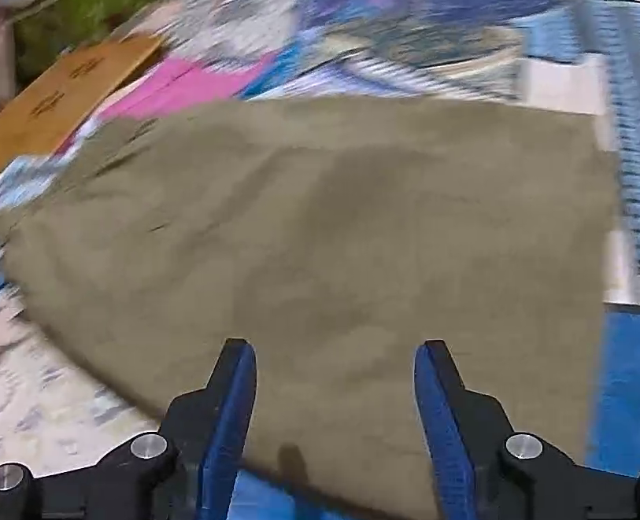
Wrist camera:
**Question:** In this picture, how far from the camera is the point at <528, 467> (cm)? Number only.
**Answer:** 6.8

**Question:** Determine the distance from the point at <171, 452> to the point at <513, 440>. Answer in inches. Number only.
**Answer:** 2.3

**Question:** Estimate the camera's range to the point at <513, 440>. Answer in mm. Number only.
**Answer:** 75

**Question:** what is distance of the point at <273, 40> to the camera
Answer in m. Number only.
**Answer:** 0.693

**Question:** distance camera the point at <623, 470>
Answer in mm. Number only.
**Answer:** 173

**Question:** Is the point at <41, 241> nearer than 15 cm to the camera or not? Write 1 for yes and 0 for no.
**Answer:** 0

